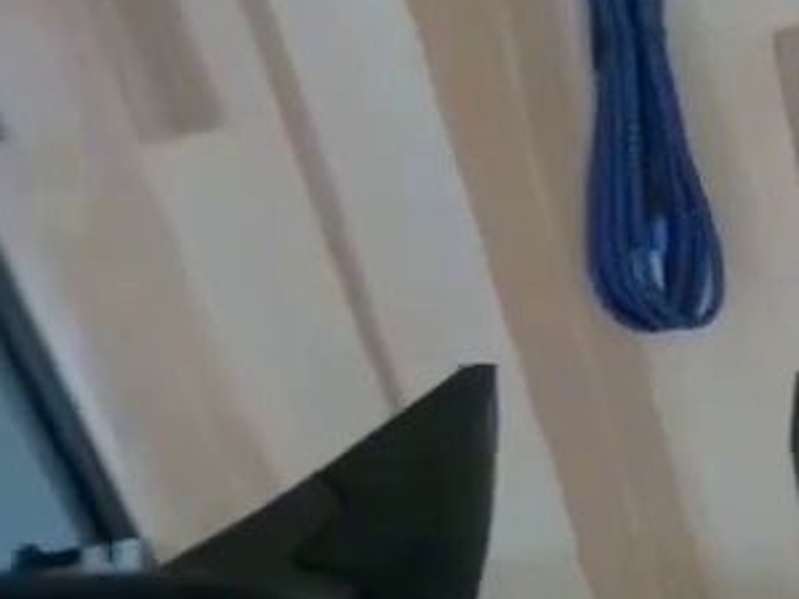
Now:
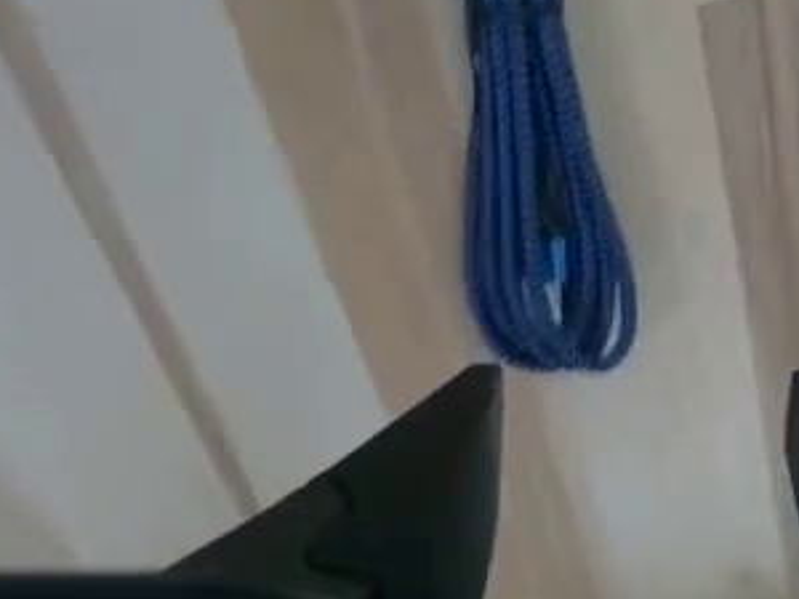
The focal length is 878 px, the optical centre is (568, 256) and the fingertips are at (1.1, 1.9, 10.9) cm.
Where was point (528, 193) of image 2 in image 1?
[636, 179]
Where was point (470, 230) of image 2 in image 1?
[591, 213]
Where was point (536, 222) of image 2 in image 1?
[643, 206]
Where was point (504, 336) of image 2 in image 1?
[618, 300]
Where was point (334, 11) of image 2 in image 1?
[498, 44]
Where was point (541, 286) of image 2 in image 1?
[647, 256]
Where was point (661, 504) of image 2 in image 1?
[754, 465]
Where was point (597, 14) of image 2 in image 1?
[695, 39]
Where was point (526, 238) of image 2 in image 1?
[634, 219]
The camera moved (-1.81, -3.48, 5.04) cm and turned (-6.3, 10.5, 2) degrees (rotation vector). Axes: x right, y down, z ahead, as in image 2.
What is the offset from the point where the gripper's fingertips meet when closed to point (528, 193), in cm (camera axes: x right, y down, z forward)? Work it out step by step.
In image 1: (636, 179)
Lens distortion: small
Corrected for the turn = (636, 179) rotated by (6.3, -10.5, -2) degrees = (470, 80)
Shift in y = 80 - 193 = -113 px
Pixels from centre = 80 - 256 = -176 px
Depth = (focal length * move down - pixels from centre * move ahead) / shift = (878 * (-3.48) - (-176) * 5.04) / (-113) = (-3055.44 - (-887.04)) / (-113) = -2168.4 / (-113) = 19.2 cm
Right of the camera = (x - centre x) * depth / focal length = (528 - 568) * 19.2 / 878 = -0.9 cm
Down from the camera = (y - centre y) * depth / focal length = (193 - 256) * 19.2 / 878 = -1.4 cm
From the fingertips = (right, down, depth) - fingertips = (-0.9, -1.4, 19.2) - (1.1, 1.9, 10.9) = (-2.0, -3.3, 8.3) cm
If I closed now, would that point be between the fingertips? no
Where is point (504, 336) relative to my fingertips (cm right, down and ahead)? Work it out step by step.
In image 1: (618, 300)
Lens distortion: small
Corrected for the turn = (618, 300) rotated by (6.3, -10.5, -2) degrees = (456, 204)
Shift in y = 204 - 336 = -132 px
Pixels from centre = 204 - 256 = -52 px
Depth = (focal length * move down - pixels from centre * move ahead) / shift = (878 * (-3.48) - (-52) * 5.04) / (-132) = (-3055.44 - (-262.08)) / (-132) = -2793.36 / (-132) = 21.2 cm
Right of the camera = (x - centre x) * depth / focal length = (504 - 568) * 21.2 / 878 = -1.5 cm
Down from the camera = (y - centre y) * depth / focal length = (336 - 256) * 21.2 / 878 = 1.9 cm
From the fingertips = (right, down, depth) - fingertips = (-1.5, 1.9, 21.2) - (1.1, 1.9, 10.9) = (-2.6, 0.0, 10.3) cm
If I closed now, would that point be between the fingertips? no
